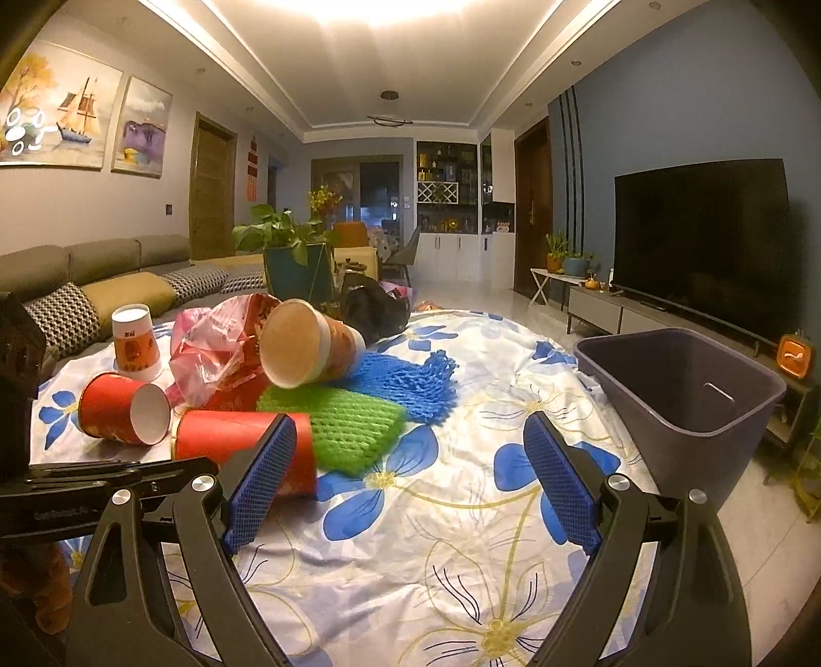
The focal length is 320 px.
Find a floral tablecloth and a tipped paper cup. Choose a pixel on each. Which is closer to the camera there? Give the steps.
Floral tablecloth: pixel (410, 564), depth ≈ 13.8 cm
Tipped paper cup: pixel (307, 344), depth ≈ 24.2 cm
Comparison: 13.8 < 24.2
Closer to the camera: floral tablecloth
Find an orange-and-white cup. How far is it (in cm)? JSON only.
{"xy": [136, 344], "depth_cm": 26.8}
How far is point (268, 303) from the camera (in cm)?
30.3
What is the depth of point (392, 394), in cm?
25.8
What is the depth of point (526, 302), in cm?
349.7
